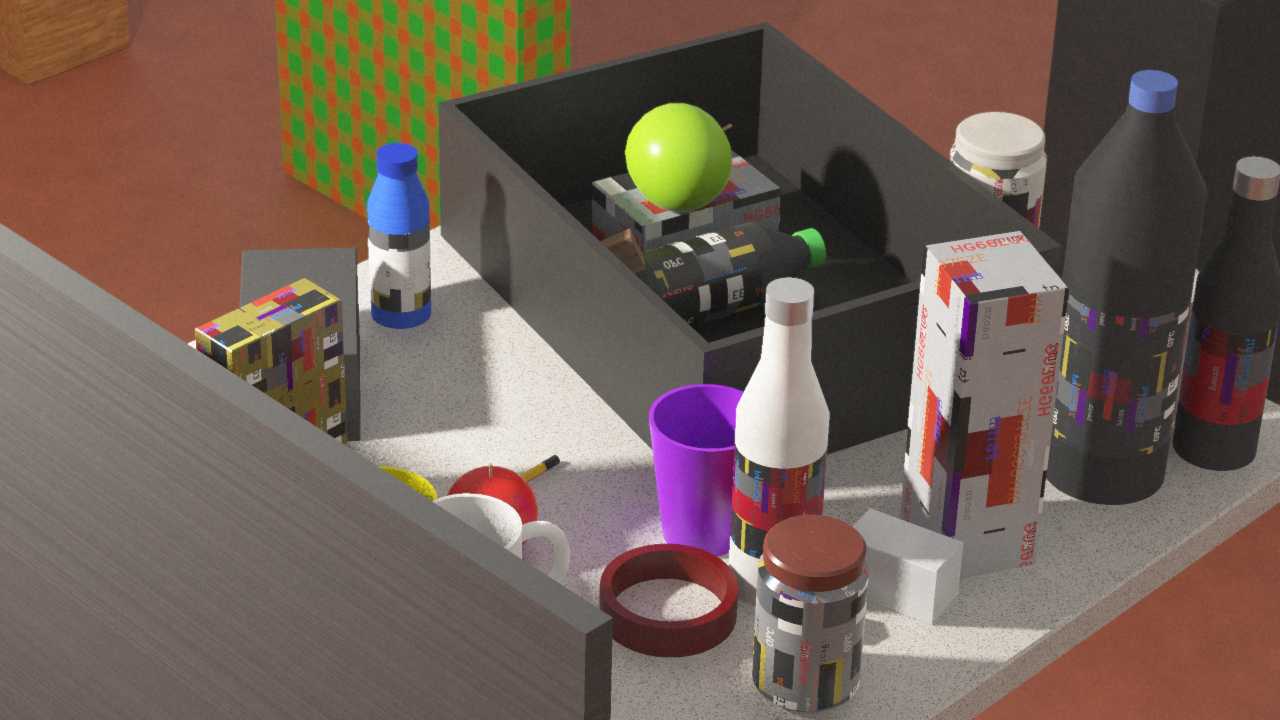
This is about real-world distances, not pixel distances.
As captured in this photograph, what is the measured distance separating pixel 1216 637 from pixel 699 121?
1.464 meters

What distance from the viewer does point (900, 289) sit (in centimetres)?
205.2

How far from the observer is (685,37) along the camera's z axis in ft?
15.360

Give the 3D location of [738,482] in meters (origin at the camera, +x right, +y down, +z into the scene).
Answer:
(0.064, 0.080, 1.904)

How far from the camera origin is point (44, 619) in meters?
1.980

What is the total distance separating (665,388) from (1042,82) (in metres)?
2.647

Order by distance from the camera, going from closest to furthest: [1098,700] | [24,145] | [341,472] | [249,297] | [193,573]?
[341,472]
[193,573]
[249,297]
[1098,700]
[24,145]

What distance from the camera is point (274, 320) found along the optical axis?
190.7 centimetres

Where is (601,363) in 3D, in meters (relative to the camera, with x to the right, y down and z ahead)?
(-0.028, 0.003, 2.128)

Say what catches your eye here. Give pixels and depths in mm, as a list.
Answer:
- bottle (1127,302): 1956 mm

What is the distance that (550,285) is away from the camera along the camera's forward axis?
2.171 metres

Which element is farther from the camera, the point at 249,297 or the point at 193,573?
the point at 249,297

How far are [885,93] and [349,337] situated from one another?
101.21 inches

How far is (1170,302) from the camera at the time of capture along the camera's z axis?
1.963 metres

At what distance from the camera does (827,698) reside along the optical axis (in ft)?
6.043

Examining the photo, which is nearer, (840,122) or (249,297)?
(249,297)

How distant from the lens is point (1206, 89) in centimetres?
336.4

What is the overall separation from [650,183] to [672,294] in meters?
0.095
